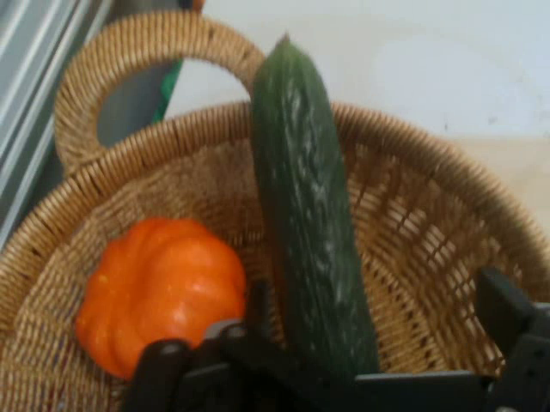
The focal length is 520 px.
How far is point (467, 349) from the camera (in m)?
0.235
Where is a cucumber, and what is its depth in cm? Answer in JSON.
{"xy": [313, 248], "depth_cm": 15.1}
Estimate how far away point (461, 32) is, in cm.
34.9
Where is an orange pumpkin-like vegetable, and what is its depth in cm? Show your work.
Location: (160, 292)
Edge pixels: (77, 337), (230, 246)
Size in the image = √((230 - 77)² + (337 - 246)²) = 178 px
True size ≈ 7.5 cm
Depth = focal length · true size / size in the image = 520 · 7.5 / 178 = 21.9 cm
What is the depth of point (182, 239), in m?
0.222
